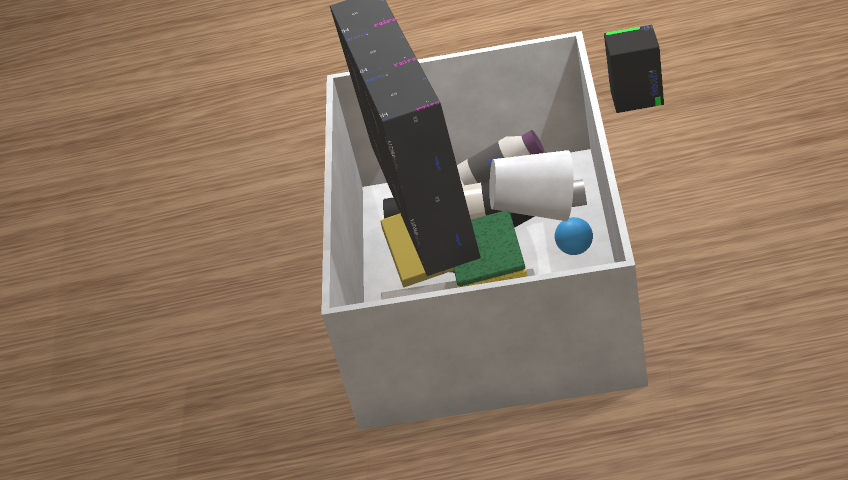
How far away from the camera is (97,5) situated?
2194 millimetres

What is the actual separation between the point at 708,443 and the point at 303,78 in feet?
2.796

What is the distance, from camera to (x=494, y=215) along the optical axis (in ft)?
4.807

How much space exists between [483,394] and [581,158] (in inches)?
15.94

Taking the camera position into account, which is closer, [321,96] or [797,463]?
[797,463]

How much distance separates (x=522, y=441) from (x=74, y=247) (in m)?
0.675

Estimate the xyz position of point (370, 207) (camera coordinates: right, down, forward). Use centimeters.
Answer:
(-6.5, -4.0, 169.6)

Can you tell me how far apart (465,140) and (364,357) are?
0.413 m

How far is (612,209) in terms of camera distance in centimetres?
140.2

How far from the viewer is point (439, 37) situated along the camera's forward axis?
6.403 feet

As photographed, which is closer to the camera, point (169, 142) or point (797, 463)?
point (797, 463)

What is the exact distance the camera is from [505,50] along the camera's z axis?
1.604m

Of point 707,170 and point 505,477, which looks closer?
point 505,477

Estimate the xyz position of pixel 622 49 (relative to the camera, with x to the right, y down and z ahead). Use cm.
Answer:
(24.2, -23.3, 169.8)

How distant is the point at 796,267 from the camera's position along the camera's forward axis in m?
1.496

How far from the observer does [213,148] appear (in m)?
1.851

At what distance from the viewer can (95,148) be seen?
1.901m
